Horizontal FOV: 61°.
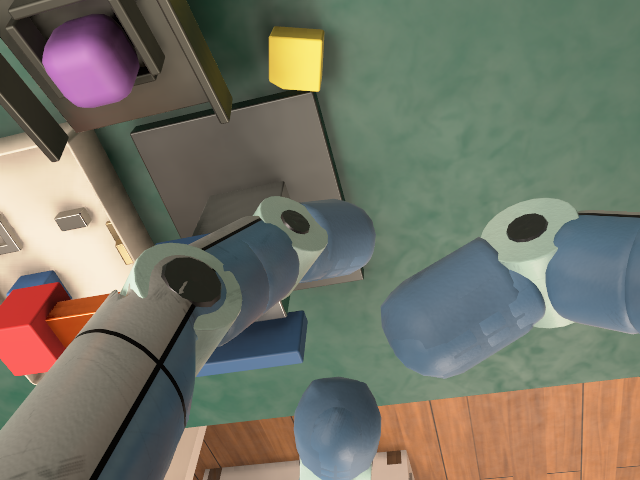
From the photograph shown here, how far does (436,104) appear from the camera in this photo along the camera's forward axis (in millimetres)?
500

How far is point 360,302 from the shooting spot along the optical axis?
2.119ft

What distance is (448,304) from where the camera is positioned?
88mm

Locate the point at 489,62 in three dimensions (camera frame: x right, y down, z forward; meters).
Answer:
(0.147, -0.154, 0.476)

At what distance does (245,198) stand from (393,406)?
1.644 metres

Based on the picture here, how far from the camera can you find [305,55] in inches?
17.71

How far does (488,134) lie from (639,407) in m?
1.837

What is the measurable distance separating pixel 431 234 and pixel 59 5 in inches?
15.60

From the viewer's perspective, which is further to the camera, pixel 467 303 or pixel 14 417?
pixel 467 303

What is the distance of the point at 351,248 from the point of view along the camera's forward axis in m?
0.123

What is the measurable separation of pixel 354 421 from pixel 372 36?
0.420 metres

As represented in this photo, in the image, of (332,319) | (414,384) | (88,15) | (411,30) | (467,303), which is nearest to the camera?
(467,303)

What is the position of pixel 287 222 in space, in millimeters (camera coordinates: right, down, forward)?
(-7, -4, 111)

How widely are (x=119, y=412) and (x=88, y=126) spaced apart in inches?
17.72

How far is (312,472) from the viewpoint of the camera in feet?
0.405

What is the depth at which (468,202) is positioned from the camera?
55.8 centimetres

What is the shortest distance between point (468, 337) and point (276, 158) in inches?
17.66

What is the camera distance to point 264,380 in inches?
29.04

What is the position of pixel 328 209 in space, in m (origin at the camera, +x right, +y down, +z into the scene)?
(0.002, -0.007, 0.122)

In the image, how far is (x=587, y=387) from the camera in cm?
187.7

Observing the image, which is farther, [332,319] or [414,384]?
[414,384]

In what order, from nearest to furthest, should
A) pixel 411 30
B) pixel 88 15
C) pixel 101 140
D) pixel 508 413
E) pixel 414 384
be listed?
pixel 88 15 → pixel 411 30 → pixel 101 140 → pixel 414 384 → pixel 508 413

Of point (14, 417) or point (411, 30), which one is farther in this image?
point (411, 30)
